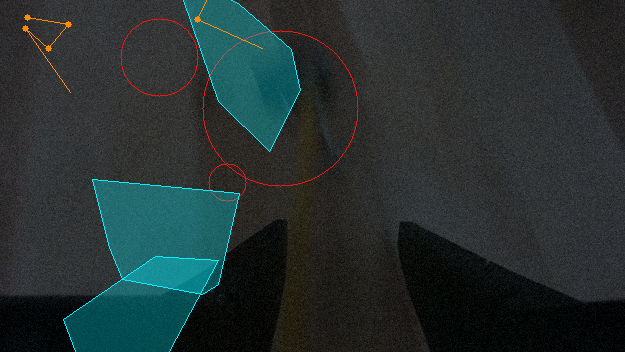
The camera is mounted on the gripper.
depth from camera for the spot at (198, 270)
0.132 m

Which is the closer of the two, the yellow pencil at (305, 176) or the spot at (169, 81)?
The yellow pencil at (305, 176)

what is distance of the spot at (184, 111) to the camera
0.155 m

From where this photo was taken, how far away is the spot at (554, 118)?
0.136 m

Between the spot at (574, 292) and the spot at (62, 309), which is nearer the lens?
The spot at (62, 309)

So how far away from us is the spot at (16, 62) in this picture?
0.175 m

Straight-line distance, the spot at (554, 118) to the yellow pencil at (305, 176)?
0.111 m

